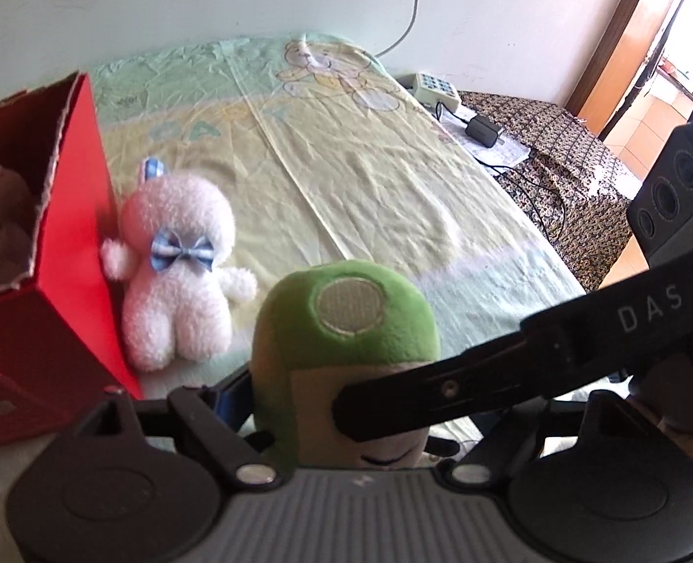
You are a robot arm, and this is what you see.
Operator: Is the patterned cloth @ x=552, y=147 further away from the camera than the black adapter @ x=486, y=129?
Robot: Yes
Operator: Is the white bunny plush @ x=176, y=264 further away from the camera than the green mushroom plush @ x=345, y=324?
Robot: Yes
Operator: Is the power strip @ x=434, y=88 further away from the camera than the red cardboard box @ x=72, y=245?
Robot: Yes
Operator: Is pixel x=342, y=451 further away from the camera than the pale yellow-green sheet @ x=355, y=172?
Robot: No
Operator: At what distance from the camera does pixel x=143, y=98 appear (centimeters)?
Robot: 38.4 cm
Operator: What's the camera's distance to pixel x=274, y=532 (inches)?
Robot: 1.8 in
